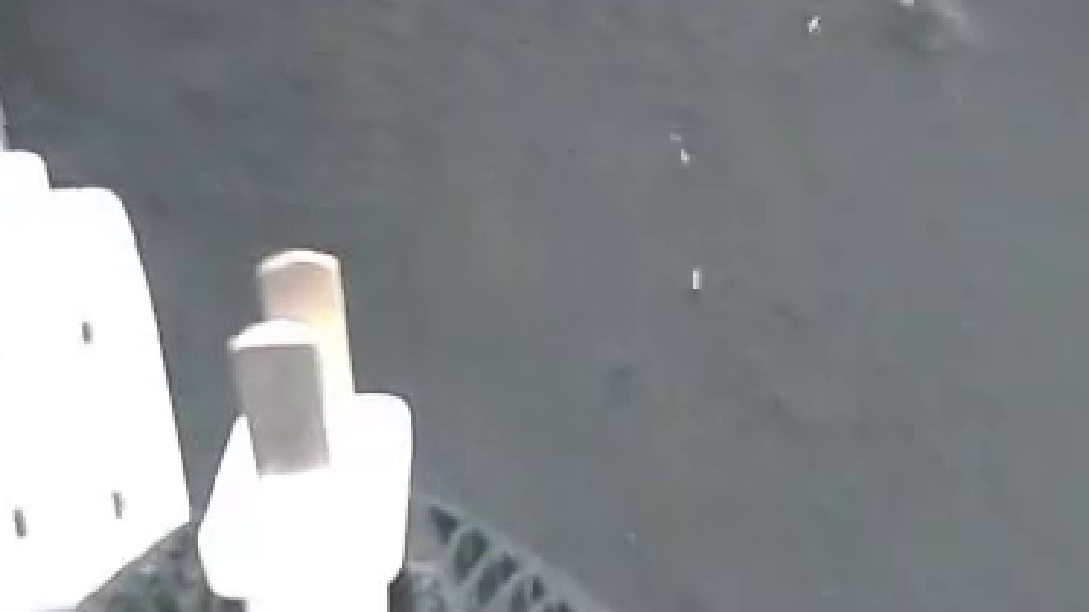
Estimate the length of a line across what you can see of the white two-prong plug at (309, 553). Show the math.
Physical size ≈ 1.8 cm
Edges: (198, 547), (402, 559)
Size in pixels = √((402 − 198)² + (559 − 547)²) = 204 px
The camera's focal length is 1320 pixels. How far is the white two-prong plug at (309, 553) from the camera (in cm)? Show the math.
Distance from the camera = focal length × physical size / size in pixels = 1320 × 1.8 / 204 = 11.6 cm
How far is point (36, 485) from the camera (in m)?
0.162
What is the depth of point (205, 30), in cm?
20.0
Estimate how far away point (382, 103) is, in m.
0.211
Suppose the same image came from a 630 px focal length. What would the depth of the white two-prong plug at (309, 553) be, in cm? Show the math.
Distance from the camera = focal length × physical size / size in pixels = 630 × 1.8 / 204 = 5.6 cm
